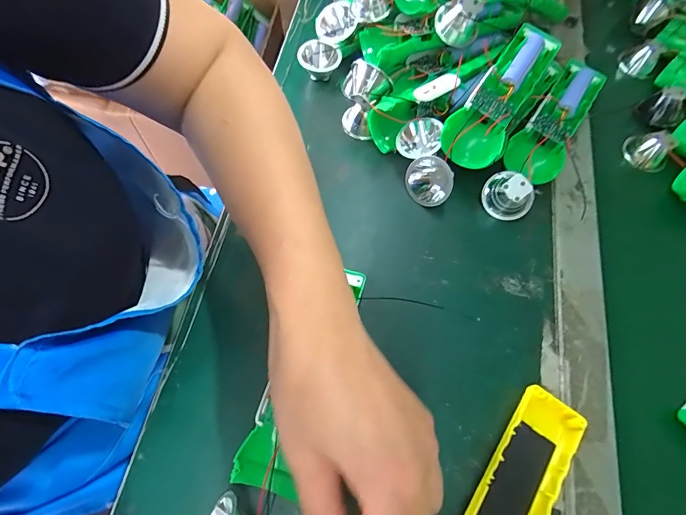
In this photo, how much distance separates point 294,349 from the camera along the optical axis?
0.173 metres

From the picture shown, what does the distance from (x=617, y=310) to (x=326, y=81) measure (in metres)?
0.400

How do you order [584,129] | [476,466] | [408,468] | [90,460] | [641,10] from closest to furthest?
[408,468], [476,466], [90,460], [584,129], [641,10]

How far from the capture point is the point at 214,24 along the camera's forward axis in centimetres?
23.7

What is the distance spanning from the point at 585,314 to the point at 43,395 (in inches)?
14.29

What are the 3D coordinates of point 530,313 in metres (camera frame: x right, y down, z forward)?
(0.155, 0.046, 0.304)

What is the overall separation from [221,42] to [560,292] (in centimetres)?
32.0

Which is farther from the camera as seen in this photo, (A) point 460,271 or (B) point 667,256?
(B) point 667,256

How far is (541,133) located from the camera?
1.129 feet

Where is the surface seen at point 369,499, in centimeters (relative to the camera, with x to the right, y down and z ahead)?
(1.1, 9.8, 15.0)

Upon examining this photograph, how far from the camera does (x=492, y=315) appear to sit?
0.989 feet

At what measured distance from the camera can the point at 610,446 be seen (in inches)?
10.63

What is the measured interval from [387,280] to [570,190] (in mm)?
199

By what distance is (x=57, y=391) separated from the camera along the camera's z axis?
6.82 inches

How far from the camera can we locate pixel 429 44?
356mm

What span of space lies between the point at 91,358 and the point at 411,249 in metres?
0.238

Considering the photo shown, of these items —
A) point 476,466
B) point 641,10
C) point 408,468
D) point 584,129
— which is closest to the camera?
point 408,468

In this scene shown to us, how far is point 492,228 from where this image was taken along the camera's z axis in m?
0.336

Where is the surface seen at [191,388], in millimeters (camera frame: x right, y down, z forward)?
(-113, 97, 275)

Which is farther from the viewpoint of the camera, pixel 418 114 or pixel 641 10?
pixel 641 10

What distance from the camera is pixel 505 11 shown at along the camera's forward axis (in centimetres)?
37.3

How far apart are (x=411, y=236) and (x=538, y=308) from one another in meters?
0.120

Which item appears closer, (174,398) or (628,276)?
(174,398)
